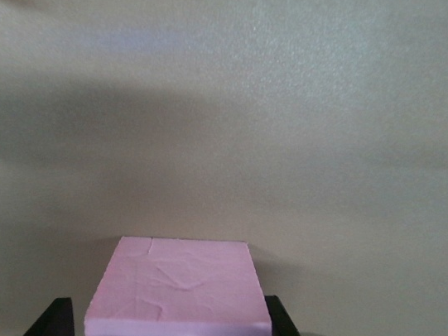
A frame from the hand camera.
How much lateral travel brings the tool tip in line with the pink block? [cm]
Right: 0.6 centimeters.
